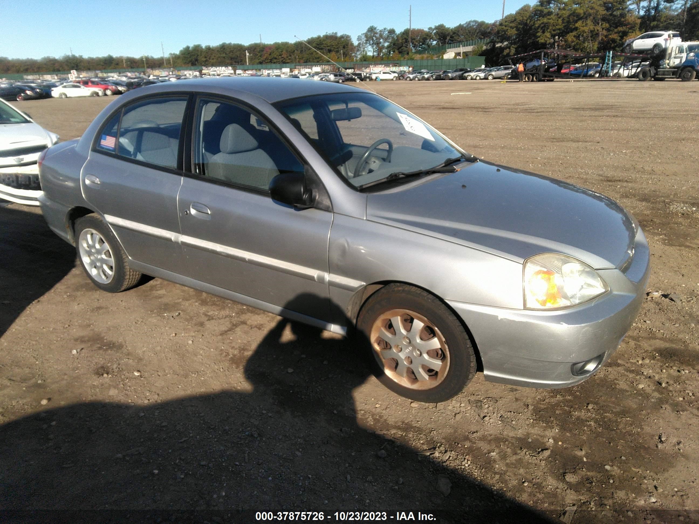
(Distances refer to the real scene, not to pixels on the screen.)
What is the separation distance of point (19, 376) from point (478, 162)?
11.9 ft

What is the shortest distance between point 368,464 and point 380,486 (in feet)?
0.54

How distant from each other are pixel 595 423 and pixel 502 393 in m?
0.54

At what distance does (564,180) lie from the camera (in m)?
7.67

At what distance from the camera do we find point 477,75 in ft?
187

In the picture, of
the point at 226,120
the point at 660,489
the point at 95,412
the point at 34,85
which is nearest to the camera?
the point at 660,489

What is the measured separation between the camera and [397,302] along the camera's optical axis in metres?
2.85

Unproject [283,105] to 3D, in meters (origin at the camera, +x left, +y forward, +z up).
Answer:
(0.44, 3.39, 1.05)

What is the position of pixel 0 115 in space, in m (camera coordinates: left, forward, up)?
(5.48, 7.94, 2.30)

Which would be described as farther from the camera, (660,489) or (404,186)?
(404,186)

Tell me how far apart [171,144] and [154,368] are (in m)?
1.61

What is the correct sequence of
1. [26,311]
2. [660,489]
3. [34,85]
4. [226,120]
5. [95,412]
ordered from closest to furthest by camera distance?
[660,489] → [95,412] → [226,120] → [26,311] → [34,85]

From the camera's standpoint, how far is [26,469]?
2572mm

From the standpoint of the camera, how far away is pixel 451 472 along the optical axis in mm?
2547

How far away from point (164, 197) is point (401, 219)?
1.84 metres

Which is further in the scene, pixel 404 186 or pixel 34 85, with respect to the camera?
pixel 34 85

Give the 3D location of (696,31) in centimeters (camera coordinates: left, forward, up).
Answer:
(-4520, 6588, 2994)

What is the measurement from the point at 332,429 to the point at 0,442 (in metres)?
1.82

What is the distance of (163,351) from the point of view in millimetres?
3664

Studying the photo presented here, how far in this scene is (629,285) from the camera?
279cm

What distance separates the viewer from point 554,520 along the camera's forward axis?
7.45 feet

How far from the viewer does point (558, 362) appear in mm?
2611

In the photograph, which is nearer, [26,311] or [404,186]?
[404,186]
